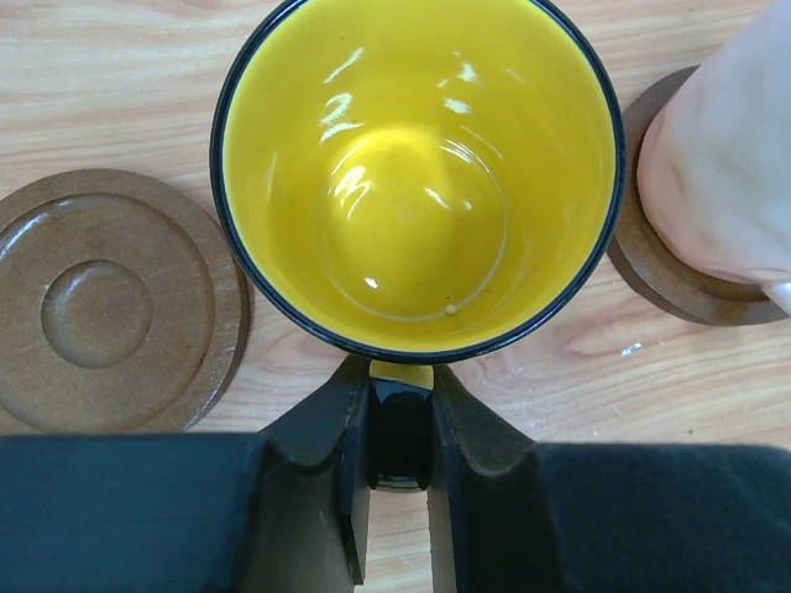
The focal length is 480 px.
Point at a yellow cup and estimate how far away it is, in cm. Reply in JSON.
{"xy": [418, 155], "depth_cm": 14.6}
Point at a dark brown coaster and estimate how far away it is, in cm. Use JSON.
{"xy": [125, 309], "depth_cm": 18.1}
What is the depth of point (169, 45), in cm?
19.8
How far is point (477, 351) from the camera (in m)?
0.097
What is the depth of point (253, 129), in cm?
10.9
